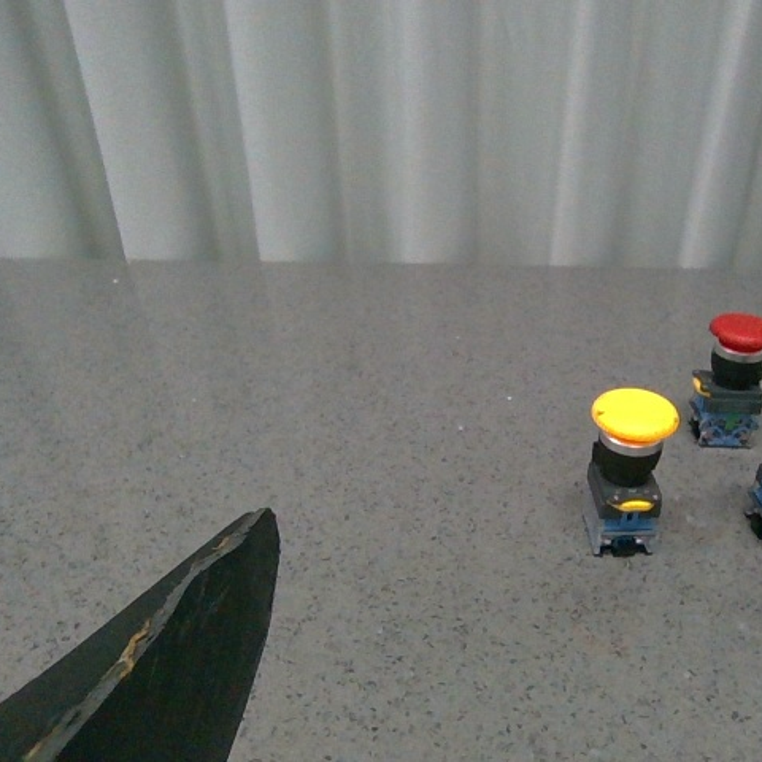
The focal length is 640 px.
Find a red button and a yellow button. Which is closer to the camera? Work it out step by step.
Red button: at (742, 332), depth ≈ 35.3 cm
Yellow button: at (635, 416), depth ≈ 27.6 cm
Comparison: 27.6 < 35.3
Closer to the camera: yellow button
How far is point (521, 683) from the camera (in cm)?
24.5
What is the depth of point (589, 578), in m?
0.293
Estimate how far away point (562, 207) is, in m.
0.649
